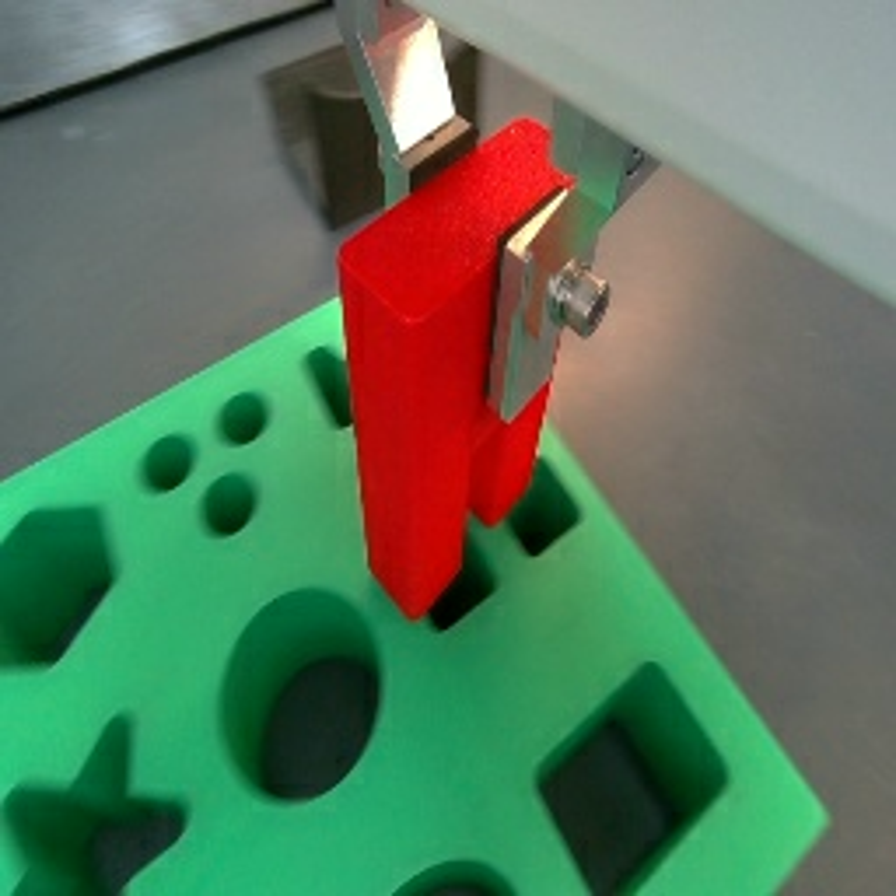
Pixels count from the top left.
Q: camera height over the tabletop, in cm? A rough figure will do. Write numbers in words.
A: Twenty-three centimetres
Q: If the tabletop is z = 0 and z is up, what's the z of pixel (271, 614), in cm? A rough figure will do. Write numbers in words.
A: Four centimetres
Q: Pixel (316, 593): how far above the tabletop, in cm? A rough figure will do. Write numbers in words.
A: Five centimetres
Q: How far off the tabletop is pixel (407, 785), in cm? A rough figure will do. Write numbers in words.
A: Five centimetres
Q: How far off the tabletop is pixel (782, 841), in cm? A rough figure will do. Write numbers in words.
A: Five centimetres
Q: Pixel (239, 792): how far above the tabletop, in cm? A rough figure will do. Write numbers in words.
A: Five centimetres
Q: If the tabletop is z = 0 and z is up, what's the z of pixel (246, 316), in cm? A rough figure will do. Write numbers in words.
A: Zero centimetres
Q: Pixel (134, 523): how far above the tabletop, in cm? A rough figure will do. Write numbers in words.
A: Five centimetres
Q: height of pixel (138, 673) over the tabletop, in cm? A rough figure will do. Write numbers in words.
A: Five centimetres
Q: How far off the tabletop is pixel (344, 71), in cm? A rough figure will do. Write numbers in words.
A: Three centimetres
